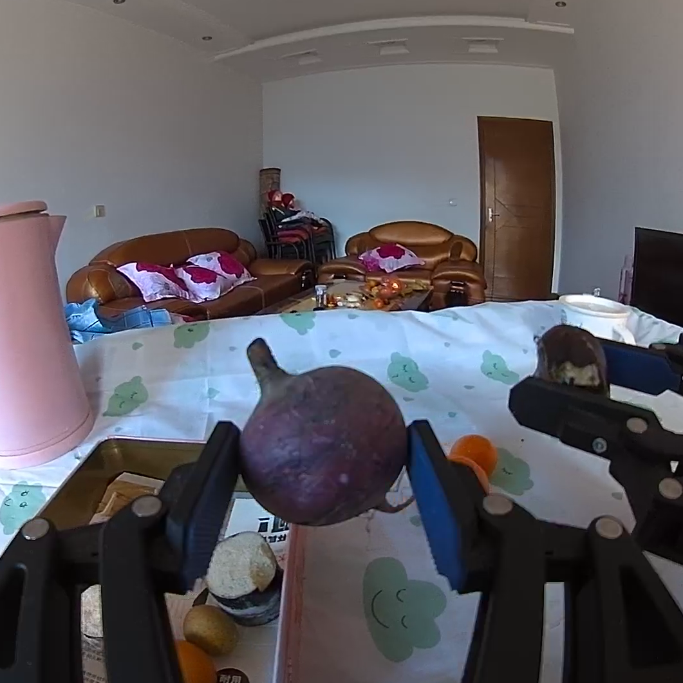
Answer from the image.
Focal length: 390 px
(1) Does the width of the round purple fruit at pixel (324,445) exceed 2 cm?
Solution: yes
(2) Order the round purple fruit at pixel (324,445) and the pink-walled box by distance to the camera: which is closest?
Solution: round purple fruit
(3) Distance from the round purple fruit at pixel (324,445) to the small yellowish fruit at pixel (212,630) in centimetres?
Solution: 12.2
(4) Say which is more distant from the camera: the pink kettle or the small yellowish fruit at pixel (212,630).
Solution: pink kettle
